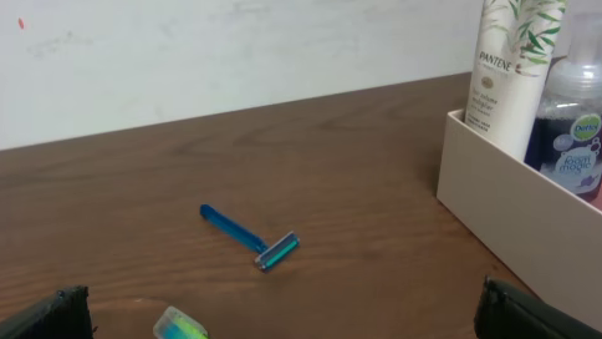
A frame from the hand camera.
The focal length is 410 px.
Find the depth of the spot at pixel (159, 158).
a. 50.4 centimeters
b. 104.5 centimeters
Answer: a. 50.4 centimeters
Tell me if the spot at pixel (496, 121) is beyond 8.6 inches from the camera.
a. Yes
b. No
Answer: a. Yes
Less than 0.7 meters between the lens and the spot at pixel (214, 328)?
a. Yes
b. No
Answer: a. Yes
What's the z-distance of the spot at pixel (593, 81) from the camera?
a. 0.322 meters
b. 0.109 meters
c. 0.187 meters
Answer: a. 0.322 meters
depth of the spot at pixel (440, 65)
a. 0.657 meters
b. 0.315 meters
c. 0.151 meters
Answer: a. 0.657 meters
